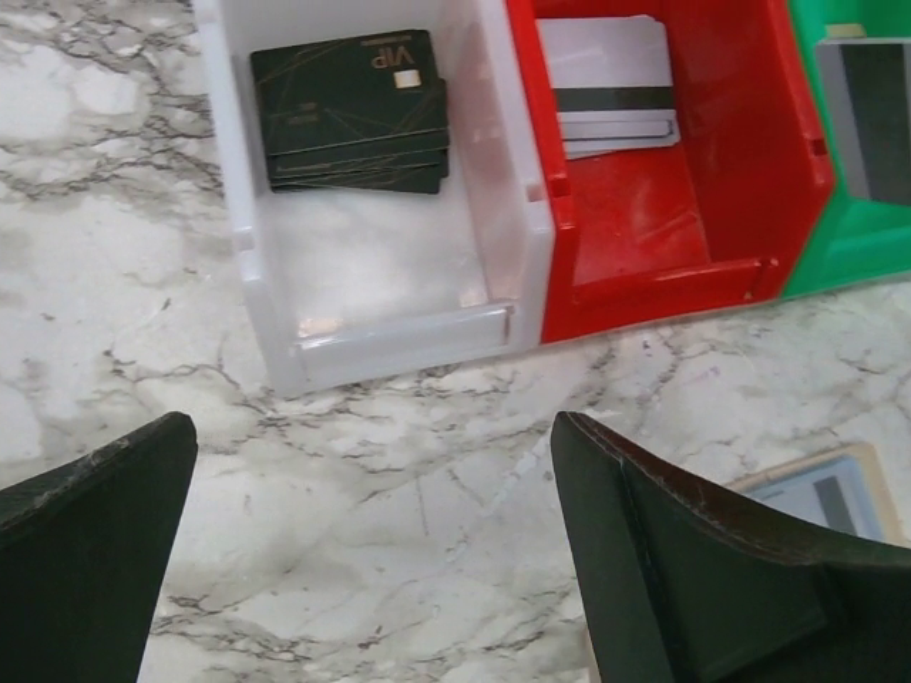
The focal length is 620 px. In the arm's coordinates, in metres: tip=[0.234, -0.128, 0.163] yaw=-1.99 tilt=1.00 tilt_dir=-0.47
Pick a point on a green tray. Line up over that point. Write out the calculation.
Green tray: pixel (876, 241)
Going straight down, the gripper lands at: (361, 427)
Offset right in the image ≈ 0.236 m
Offset up in the image ≈ 0.085 m
Image right, in the arm's axes = (cos(yaw), sin(yaw)) = (cos(-1.99), sin(-1.99)) = (-0.407, -0.913)
Image up, in the arm's axes = (-sin(yaw), cos(yaw)) = (0.913, -0.407)
Move = offset right × image right + offset up × image up = 0.236 × (-0.407, -0.913) + 0.085 × (0.913, -0.407) = (-0.018, -0.250) m
Target = tip + move = (0.234, -0.128) + (-0.018, -0.250) = (0.216, -0.378) m
Length of the move = √((-0.018)² + (-0.250)²) = 0.251 m
Lined up already (within 0.02 m)? 0.251 ≥ 0.02, so no
